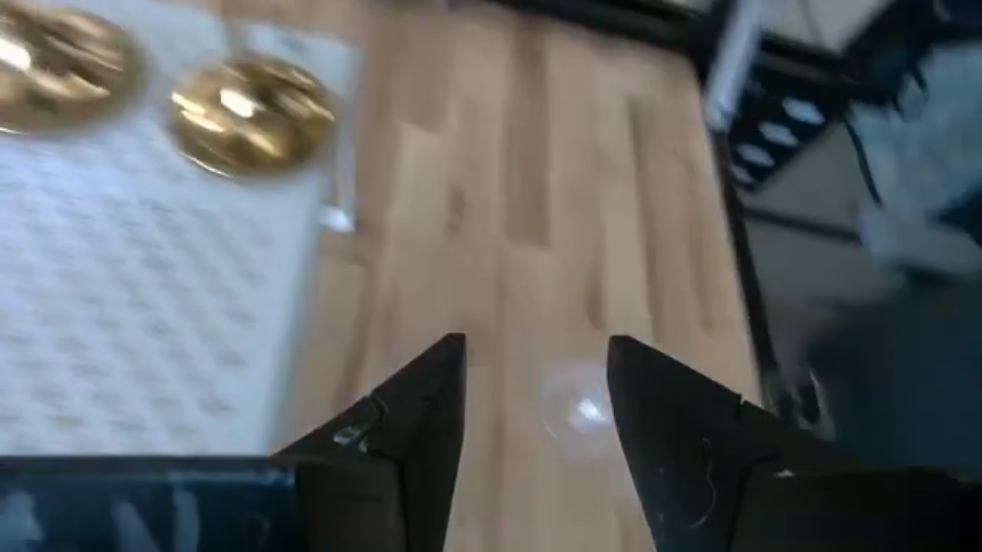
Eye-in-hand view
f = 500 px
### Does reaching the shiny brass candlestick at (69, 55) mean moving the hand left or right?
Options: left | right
left

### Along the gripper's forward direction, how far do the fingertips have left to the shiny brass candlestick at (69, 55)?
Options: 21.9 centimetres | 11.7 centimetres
11.7 centimetres

